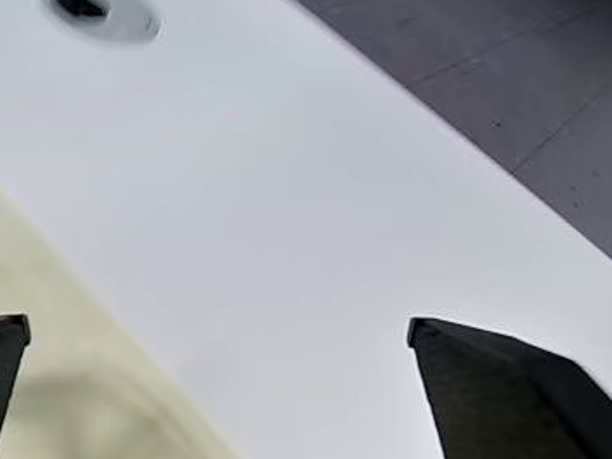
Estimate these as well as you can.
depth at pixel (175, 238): 22.8 cm.
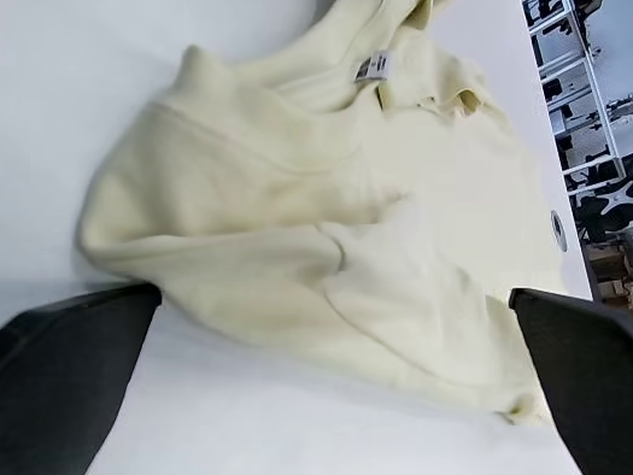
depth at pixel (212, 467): 10.0 cm.
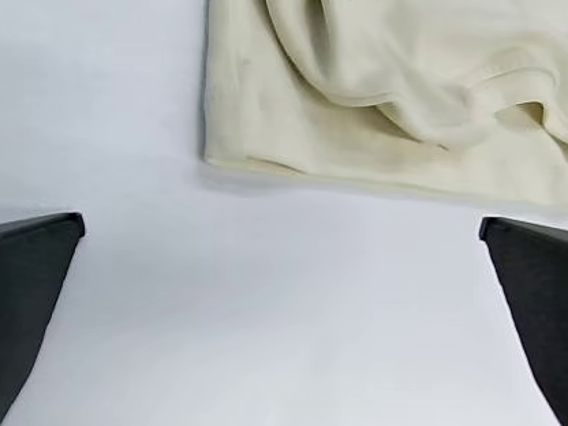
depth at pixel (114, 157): 11.7 cm.
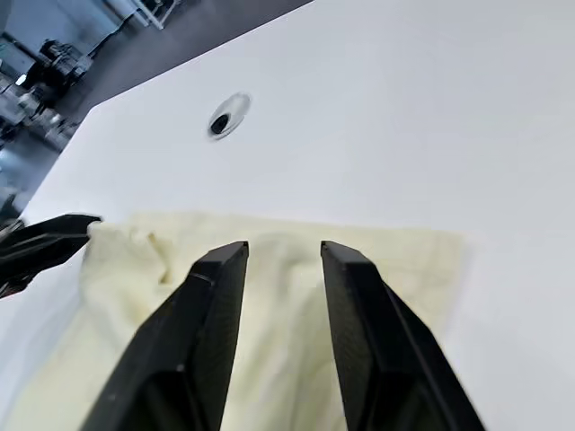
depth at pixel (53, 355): 29.5 cm.
